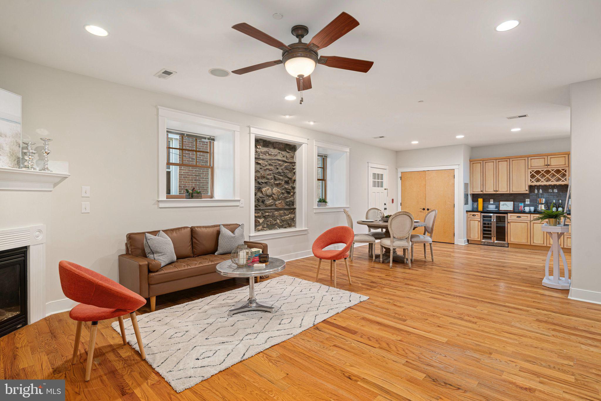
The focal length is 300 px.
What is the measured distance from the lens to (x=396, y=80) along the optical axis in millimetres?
3639

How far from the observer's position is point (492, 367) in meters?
2.20

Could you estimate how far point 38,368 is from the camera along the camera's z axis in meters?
2.17

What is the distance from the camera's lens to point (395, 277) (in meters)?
4.66

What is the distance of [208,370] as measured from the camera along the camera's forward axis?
2158 millimetres

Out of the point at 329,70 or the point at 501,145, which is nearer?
the point at 329,70

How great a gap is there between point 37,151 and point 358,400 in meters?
3.80

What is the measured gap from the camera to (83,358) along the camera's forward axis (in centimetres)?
230

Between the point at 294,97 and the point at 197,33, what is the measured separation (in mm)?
1864

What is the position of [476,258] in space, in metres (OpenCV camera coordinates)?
(3.56, 1.18, 6.10)

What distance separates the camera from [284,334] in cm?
273

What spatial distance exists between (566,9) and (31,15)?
4074 millimetres

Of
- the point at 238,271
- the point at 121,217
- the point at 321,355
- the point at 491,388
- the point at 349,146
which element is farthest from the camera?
the point at 349,146

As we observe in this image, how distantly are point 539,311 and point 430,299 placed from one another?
3.58ft

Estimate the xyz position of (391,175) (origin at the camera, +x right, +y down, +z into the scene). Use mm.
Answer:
(2705, -756, 8953)

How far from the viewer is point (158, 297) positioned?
3805mm

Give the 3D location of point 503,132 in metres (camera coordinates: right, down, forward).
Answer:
(4.45, -1.48, 6.59)

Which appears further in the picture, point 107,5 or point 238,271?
point 238,271

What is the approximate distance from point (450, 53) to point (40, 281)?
469 centimetres

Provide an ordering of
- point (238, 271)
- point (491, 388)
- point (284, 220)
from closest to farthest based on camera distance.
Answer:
point (491, 388) → point (238, 271) → point (284, 220)

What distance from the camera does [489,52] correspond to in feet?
9.61

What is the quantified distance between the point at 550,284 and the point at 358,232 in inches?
155
